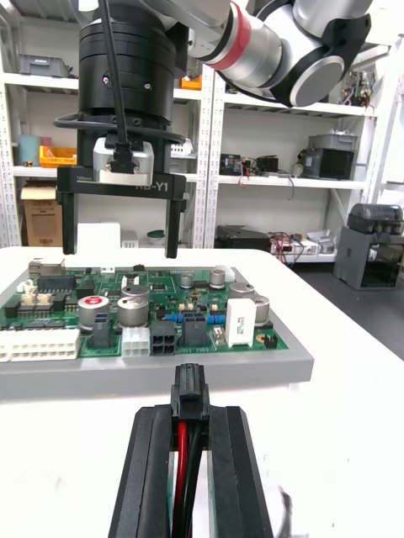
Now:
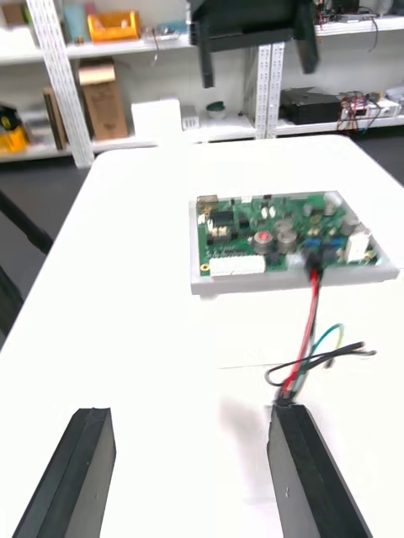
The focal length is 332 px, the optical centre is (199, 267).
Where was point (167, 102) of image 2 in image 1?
[108, 225]
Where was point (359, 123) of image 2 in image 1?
[287, 257]
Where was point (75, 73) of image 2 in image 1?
[18, 190]
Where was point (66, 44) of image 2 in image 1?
[15, 165]
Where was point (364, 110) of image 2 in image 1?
[290, 247]
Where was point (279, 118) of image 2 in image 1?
[215, 247]
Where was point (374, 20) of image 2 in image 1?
[290, 178]
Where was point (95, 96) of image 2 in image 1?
[35, 212]
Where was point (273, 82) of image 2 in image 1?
[209, 217]
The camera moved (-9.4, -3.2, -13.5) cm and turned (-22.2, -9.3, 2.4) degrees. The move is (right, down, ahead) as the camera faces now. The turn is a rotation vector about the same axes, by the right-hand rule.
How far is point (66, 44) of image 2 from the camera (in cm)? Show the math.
In image 1: (15, 165)
Lens distortion: too large to triangulate
Depth by eye ≈ 215.3 cm
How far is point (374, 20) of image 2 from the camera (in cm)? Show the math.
In image 1: (290, 178)
Lens distortion: too large to triangulate
Depth by eye ≈ 220.8 cm
